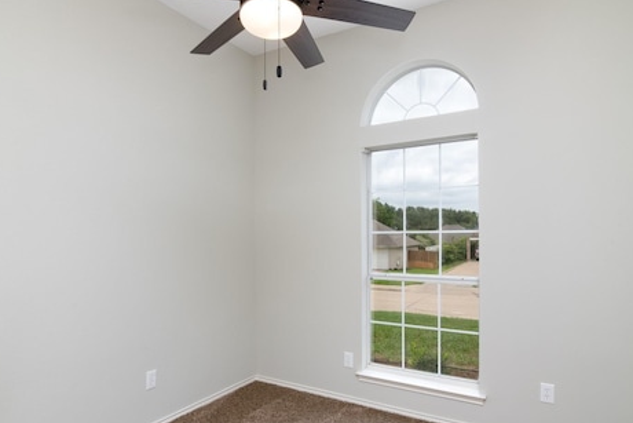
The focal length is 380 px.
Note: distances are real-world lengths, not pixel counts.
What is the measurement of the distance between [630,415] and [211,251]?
2.82m

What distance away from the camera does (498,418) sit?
2351 mm

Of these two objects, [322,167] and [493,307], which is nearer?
[493,307]

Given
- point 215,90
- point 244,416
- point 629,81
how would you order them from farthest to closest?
point 215,90 > point 244,416 > point 629,81

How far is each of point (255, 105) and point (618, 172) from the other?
2.69 meters

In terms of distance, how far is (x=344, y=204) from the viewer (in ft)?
9.77

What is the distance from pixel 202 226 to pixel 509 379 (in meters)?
2.35

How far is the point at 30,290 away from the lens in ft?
6.19

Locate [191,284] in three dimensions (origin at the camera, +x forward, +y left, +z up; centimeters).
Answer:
(278, 93, -55)

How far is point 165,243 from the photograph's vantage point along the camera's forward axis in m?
2.60

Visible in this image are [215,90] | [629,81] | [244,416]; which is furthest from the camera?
[215,90]

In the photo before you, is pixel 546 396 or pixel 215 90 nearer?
pixel 546 396

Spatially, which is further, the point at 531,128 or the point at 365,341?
the point at 365,341

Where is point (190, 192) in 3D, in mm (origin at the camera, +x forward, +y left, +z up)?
(2814, 937, 137)

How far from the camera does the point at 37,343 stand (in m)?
1.89

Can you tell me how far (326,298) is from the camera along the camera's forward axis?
9.92ft

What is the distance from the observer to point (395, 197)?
291 centimetres

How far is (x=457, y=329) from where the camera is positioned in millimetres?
2619

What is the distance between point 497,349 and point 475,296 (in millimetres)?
352

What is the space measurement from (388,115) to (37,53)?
7.24 feet

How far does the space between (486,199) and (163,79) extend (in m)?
2.31

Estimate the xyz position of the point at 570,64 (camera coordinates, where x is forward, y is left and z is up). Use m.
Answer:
(2.29, -1.47, 0.85)

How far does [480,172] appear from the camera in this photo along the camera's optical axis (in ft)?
8.24
